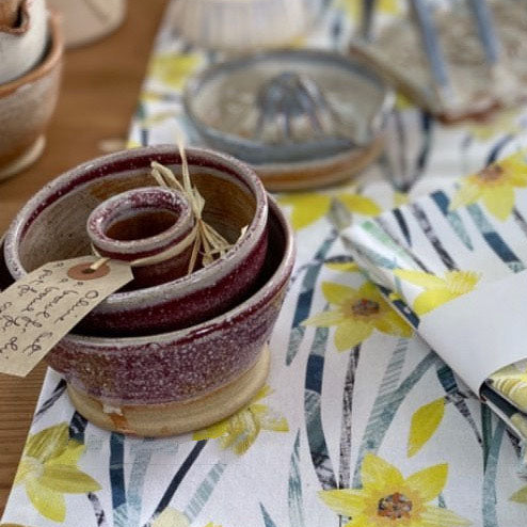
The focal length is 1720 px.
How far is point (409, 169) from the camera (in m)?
0.98
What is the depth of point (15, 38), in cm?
85.3
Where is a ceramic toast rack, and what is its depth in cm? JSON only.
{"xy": [511, 20], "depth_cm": 108.1}
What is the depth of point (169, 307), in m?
0.72
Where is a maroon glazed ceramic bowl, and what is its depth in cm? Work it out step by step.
Location: (182, 360)
Edges: (84, 415), (293, 264)
Size in pixels = √((293 − 84)² + (415 − 264)²) = 258 px
Actual size ≈ 11.1 cm
Depth = focal length × actual size ÷ size in pixels = 1720 × 11.1 ÷ 258 = 74.0 cm
